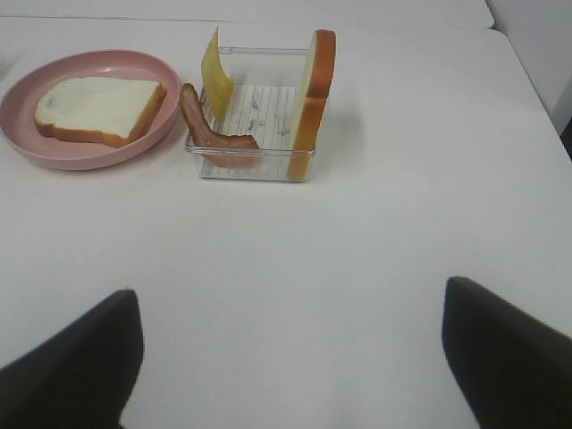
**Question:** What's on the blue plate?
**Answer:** The plate is pink; it holds a slice of bread.

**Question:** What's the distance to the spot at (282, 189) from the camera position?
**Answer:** It's roughly 47.0 centimetres from the lens.

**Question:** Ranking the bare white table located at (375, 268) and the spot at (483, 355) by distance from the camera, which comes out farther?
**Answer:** The farther one is the bare white table located at (375, 268).

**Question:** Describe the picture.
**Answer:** A white table holds a pink plate with a slice of bread and a clear container with a few toy-like food items, with two dark gripper fingers at the bottom.

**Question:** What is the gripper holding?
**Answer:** The gripper isn't holding or touching anything.

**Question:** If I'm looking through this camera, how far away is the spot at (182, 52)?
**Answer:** Roughly 64.3 centimetres from the viewpoint.

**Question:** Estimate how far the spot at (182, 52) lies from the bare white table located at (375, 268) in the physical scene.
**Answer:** Roughly 42.8 centimetres in a straight line.

